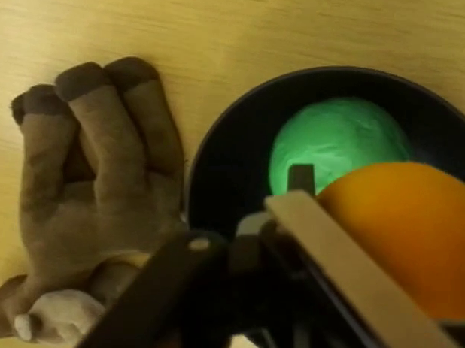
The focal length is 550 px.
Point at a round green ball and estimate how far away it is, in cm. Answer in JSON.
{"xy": [341, 135], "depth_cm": 27.0}
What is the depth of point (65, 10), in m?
0.37
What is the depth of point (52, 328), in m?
0.35
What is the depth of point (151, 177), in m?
0.34
